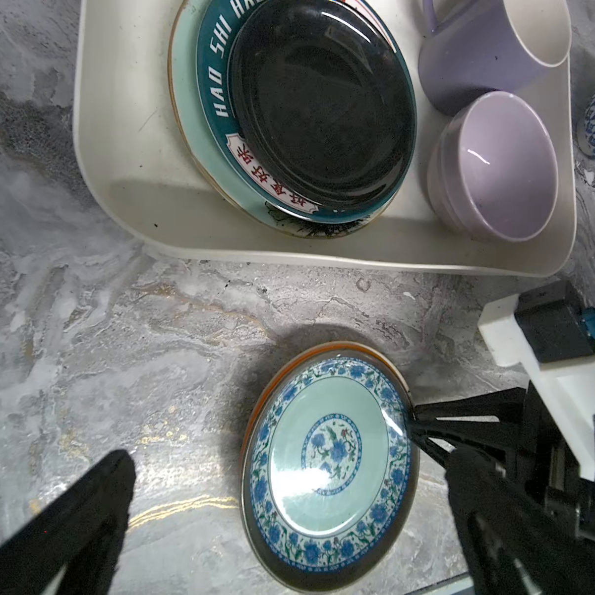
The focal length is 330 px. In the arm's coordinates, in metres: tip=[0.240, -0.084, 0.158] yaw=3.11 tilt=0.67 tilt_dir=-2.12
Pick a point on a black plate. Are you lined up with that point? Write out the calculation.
Black plate: pixel (322, 88)
Going straight down, the gripper lands at: (210, 380)
Error right in the picture ≈ 0.076 m
Error up in the picture ≈ 0.208 m
Picture right, in the arm's axes = (cos(yaw), sin(yaw)) = (cos(3.11), sin(3.11)) = (-1.000, 0.032)
Picture up, in the arm's axes = (-sin(yaw), cos(yaw)) = (-0.032, -1.000)
Move = error right × picture right + error up × picture up = 0.076 × (-1.000, 0.032) + 0.208 × (-0.032, -1.000) = (-0.083, -0.206) m
Goal = tip + move = (0.240, -0.084) + (-0.083, -0.206) = (0.157, -0.290) m
Distance to move = √((-0.083)² + (-0.206)²) = 0.222 m
Lined up (within 0.02 m)? 0.222 ≥ 0.02, so no
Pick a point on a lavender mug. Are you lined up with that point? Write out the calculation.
Lavender mug: pixel (497, 44)
Going straight down, the gripper lands at: (210, 380)
Error right in the picture ≈ 0.195 m
Error up in the picture ≈ 0.233 m
Picture right, in the arm's axes = (cos(yaw), sin(yaw)) = (cos(3.11), sin(3.11)) = (-1.000, 0.032)
Picture up, in the arm's axes = (-sin(yaw), cos(yaw)) = (-0.032, -1.000)
Move = error right × picture right + error up × picture up = 0.195 × (-1.000, 0.032) + 0.233 × (-0.032, -1.000) = (-0.202, -0.227) m
Goal = tip + move = (0.240, -0.084) + (-0.202, -0.227) = (0.038, -0.311) m
Distance to move = √((-0.202)² + (-0.227)²) = 0.304 m
Lined up (within 0.02 m)? 0.304 ≥ 0.02, so no
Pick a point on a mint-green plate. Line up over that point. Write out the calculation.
Mint-green plate: pixel (242, 193)
Going straight down, the gripper lands at: (210, 380)
Error right in the picture ≈ 0.014 m
Error up in the picture ≈ 0.119 m
Picture right, in the arm's axes = (cos(yaw), sin(yaw)) = (cos(3.11), sin(3.11)) = (-1.000, 0.032)
Picture up, in the arm's axes = (-sin(yaw), cos(yaw)) = (-0.032, -1.000)
Move = error right × picture right + error up × picture up = 0.014 × (-1.000, 0.032) + 0.119 × (-0.032, -1.000) = (-0.018, -0.119) m
Goal = tip + move = (0.240, -0.084) + (-0.018, -0.119) = (0.222, -0.203) m
Distance to move = √((-0.018)² + (-0.119)²) = 0.120 m
Lined up before moving (within 0.02 m)? 0.120 ≥ 0.02, so no
